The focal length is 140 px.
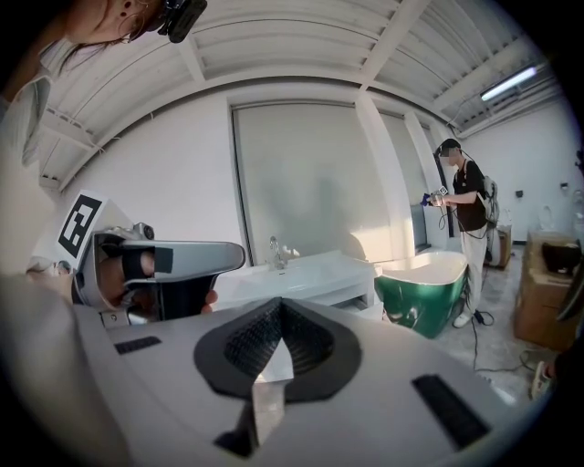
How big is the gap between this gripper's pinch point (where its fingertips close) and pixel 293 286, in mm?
540

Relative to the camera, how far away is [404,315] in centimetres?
64.6

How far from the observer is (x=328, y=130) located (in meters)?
1.21

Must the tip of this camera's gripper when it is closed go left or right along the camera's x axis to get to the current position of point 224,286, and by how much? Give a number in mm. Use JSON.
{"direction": "left", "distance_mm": 375}

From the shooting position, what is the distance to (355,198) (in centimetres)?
123.5

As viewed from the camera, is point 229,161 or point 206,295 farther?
point 229,161

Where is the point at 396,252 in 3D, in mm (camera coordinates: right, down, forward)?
(1151, 207, 1241)

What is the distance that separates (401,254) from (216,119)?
7.247 ft

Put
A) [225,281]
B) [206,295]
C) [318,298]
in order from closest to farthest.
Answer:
[206,295] < [318,298] < [225,281]

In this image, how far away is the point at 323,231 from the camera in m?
1.19

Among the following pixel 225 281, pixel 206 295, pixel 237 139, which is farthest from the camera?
pixel 237 139

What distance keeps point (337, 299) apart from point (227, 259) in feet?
2.05

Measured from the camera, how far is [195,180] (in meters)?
0.91

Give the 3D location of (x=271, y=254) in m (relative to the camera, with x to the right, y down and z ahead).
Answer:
(-0.146, 0.178, 1.137)

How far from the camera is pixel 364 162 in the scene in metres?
1.25

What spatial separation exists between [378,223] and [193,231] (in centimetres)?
167.0

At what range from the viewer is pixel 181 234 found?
2.934ft

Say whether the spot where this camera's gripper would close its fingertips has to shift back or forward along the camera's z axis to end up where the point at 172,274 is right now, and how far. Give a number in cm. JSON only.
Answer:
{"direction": "back", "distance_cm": 2.1}

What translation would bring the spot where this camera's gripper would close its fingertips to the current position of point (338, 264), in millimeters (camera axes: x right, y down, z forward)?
(317, 146, 701)

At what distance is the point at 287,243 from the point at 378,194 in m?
1.08

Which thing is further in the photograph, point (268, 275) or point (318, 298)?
point (268, 275)

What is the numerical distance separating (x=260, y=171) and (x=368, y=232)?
1.17 metres

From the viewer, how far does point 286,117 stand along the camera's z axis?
1163 mm

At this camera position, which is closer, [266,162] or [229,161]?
[229,161]

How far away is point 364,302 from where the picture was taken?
63.7 centimetres

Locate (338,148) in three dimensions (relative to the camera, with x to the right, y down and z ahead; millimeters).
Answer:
(511, -864, 1222)

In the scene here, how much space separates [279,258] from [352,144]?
1.39 m
